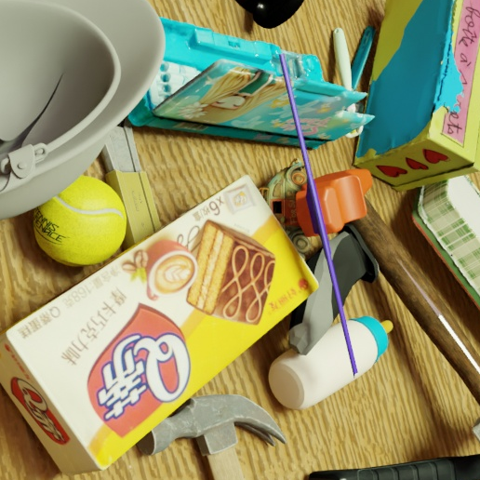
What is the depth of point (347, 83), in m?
0.859
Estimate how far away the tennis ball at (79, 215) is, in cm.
61.7
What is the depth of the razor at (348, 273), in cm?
73.8
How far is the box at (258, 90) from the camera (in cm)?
73.2
